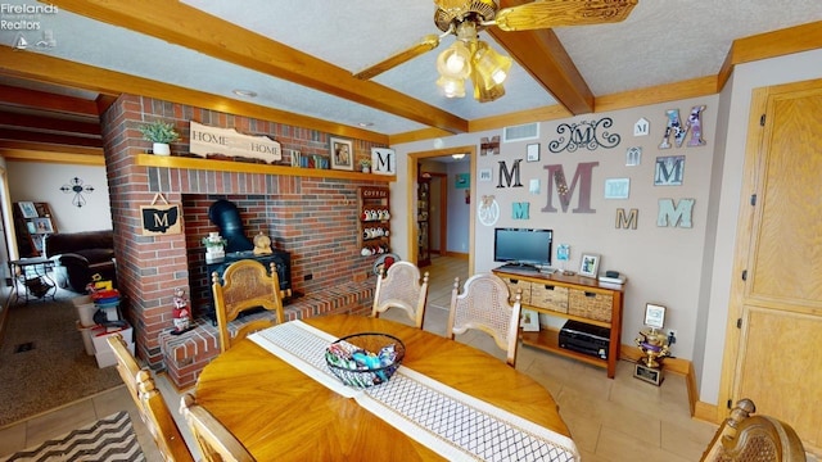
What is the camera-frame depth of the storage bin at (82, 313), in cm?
268.9
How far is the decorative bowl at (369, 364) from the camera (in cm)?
123.2
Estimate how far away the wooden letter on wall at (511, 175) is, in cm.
324.0
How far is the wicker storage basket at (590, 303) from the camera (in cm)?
251.0
